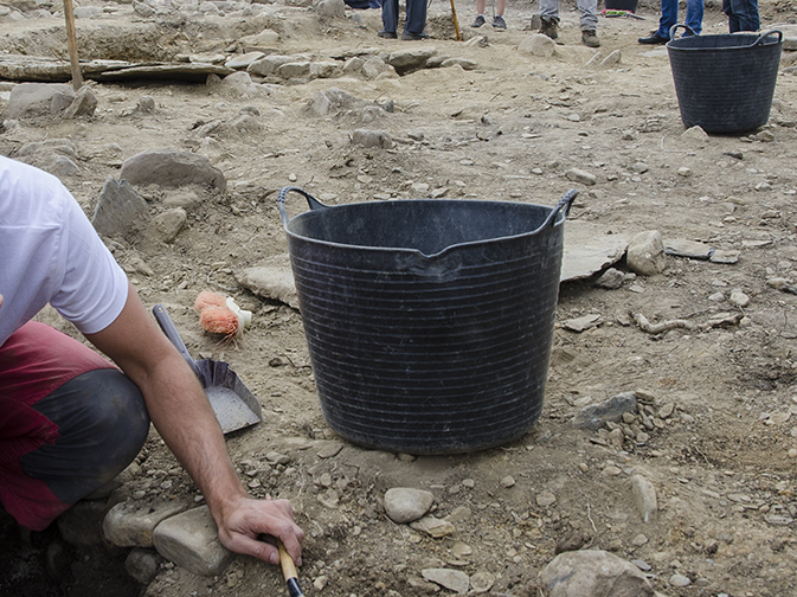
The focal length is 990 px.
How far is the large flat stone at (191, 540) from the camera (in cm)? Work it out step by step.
Edge pixels: (181, 512), (212, 576)
Physical span ~ 15.2 cm
Span in the image = sqrt((212 - 181)**2 + (576 - 512)**2) = 71 px
Distance from the camera = focal length * physical span / span in the image = 990 * 15.2 / 71 = 211.9 cm
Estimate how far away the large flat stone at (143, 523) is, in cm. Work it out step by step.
Edge pixels: (109, 510), (184, 510)
Physical span ~ 17.2 cm
Span in the image = 184 - 109 = 75 px
Distance from the camera = focal length * physical span / span in the image = 990 * 17.2 / 75 = 227.0 cm
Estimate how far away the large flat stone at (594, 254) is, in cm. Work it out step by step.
Edge pixels: (563, 239), (629, 239)
Physical span ~ 22.0 cm
Span in the image = 629 - 563 = 66 px
Distance from the camera = focal length * physical span / span in the image = 990 * 22.0 / 66 = 330.0 cm
